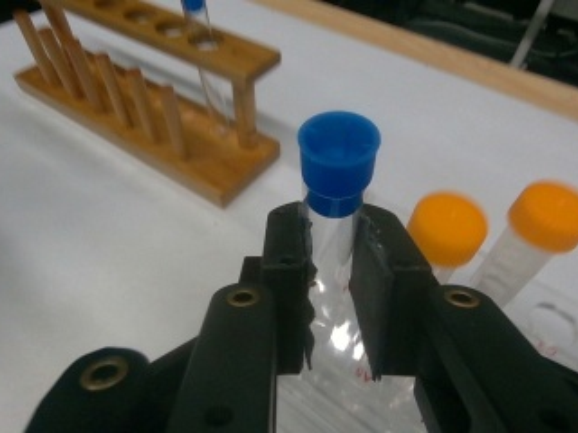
**Relative to the blue-capped tube at (336, 184), how far back does the point at (203, 125) sit? (in inches) No need to be exact.**
9

**Checking: how far is the point at (82, 201) from my camera right now? (in inches) No need to be exact.**
11

**If I'm looking through this camera, how far away is the point at (27, 327)? (in inches) No need to be exact.**
8

**how far apart the blue-capped tube at (336, 184) and the point at (82, 201)
(in inches) No need to be exact.**
10

